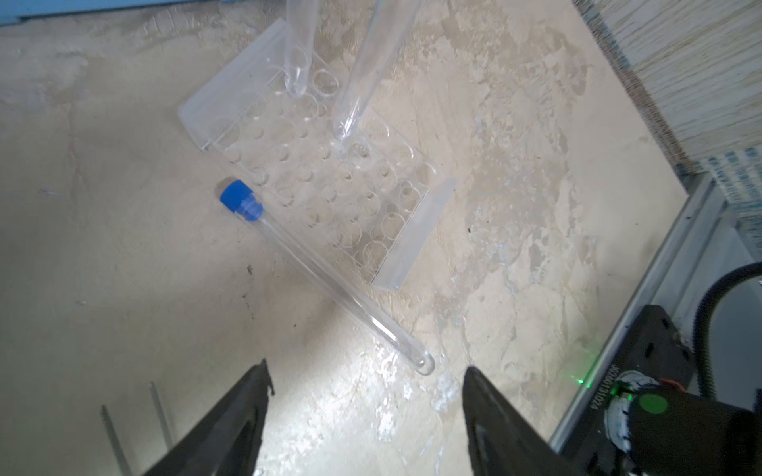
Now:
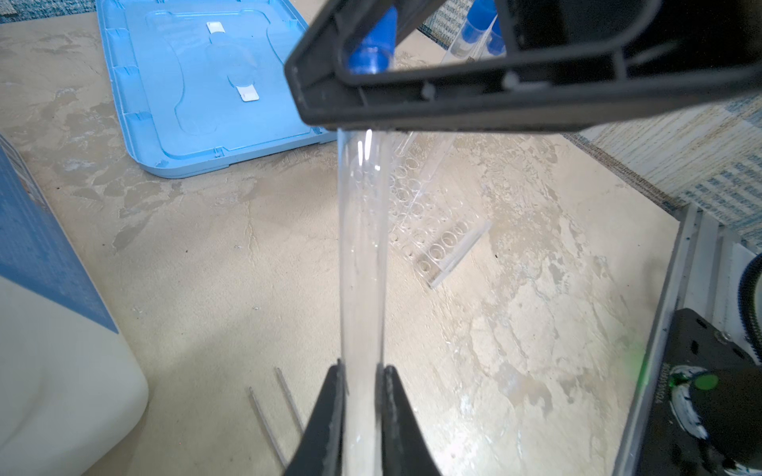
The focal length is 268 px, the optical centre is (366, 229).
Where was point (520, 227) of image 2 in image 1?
[511, 190]
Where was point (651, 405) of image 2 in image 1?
[584, 409]
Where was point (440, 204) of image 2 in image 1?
[410, 143]
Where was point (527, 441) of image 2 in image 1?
[447, 458]
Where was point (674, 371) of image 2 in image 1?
[621, 377]
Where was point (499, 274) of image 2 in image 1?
[466, 256]
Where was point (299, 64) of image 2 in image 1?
moved
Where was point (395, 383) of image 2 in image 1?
on the gripper
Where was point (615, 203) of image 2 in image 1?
[631, 165]
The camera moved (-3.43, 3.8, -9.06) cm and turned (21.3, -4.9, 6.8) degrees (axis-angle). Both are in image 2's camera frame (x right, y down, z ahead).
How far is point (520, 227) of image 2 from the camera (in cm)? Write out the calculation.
Match in image 1: (511, 190)
Lens distortion: small
Without the rotation = (511, 190) rotated by (-21.3, 4.9, -6.8) degrees = (543, 272)
Shift in y = 272 - 227 = 45 px
Pixels from centre = 272 - 229 = 43 px
Depth = (focal length * move down - pixels from centre * move ahead) / shift = (268 * 3.8 - 43 * (-9.06)) / 45 = (1018.4 - (-389.58)) / 45 = 1407.98 / 45 = 31.3 cm
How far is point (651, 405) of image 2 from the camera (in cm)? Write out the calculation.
Match in image 1: (584, 409)
Lens distortion: small, but non-square pixels can throw off triangulation
Depth: about 22.8 cm
